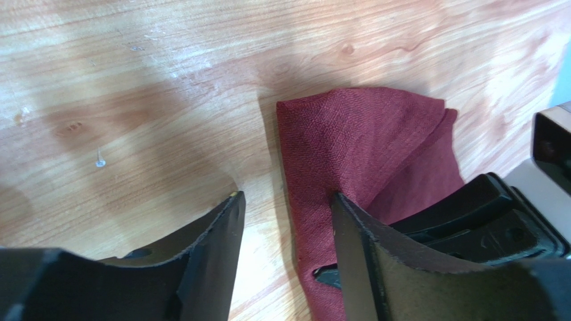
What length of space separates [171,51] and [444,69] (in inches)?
8.22

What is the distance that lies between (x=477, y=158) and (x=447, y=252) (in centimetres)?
22.1

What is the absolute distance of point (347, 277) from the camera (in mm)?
114

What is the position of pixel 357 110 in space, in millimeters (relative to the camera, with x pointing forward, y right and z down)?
(166, 39, -30)

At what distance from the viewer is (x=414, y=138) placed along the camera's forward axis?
0.730ft

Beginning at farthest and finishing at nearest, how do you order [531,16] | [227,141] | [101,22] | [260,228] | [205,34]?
[531,16], [260,228], [227,141], [205,34], [101,22]

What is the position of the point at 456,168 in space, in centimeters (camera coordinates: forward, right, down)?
(28.8, 16.7, 0.5)

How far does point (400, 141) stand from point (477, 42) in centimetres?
12.2

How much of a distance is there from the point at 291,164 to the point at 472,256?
111 mm

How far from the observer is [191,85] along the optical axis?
0.119 meters

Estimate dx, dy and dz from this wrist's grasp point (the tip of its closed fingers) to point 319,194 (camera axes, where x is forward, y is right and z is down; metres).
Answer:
(0.014, 0.017, -0.002)

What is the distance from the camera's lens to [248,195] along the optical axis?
15.7 cm

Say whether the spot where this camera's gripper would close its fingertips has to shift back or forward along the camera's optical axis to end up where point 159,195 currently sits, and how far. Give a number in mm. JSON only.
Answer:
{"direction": "back", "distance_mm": 22}

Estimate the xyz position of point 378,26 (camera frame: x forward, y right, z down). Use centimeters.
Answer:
(16.9, 5.2, -8.1)

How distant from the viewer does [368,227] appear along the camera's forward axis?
0.097 m

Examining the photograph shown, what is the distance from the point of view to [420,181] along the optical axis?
24.2 centimetres

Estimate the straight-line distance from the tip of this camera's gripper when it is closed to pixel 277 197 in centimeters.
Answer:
2.1

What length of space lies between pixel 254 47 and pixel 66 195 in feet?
0.312

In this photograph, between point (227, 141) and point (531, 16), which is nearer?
point (227, 141)

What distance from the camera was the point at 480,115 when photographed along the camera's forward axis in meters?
0.299

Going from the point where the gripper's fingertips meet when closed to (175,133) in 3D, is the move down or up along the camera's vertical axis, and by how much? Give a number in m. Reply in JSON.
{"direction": "up", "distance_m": 0.032}

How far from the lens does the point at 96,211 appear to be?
4.48 inches

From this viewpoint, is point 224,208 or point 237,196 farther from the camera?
point 237,196

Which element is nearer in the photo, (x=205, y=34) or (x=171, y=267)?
(x=171, y=267)

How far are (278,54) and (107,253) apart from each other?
0.117m

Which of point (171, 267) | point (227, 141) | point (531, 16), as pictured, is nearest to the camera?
point (171, 267)

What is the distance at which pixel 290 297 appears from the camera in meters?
0.213
